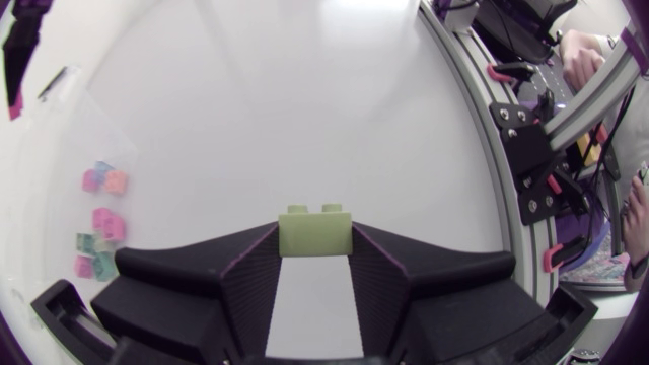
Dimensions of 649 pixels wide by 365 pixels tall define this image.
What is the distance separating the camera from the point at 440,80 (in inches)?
11.55

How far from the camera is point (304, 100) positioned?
0.29 m

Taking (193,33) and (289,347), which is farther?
(193,33)

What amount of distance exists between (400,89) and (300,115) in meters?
0.14

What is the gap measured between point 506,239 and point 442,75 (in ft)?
0.83

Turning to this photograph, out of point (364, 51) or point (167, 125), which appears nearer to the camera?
point (167, 125)

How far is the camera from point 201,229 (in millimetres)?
229

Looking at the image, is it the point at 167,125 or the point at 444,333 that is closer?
the point at 444,333

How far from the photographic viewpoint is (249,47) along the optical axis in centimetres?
34.2

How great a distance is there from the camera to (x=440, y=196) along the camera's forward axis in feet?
0.75

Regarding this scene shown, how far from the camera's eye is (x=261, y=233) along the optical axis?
8.1 centimetres

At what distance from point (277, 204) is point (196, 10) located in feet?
1.82

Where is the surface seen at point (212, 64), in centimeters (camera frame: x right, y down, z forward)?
(-17.2, -16.9, 33.2)

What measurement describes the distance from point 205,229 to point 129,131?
24.3 cm

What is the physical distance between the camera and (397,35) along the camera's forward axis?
13.27 inches

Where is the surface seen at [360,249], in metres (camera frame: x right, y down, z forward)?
(0.017, 0.031, 0.079)

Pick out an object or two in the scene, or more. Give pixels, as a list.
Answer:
- container (61, 132)

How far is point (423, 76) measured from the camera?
297 mm
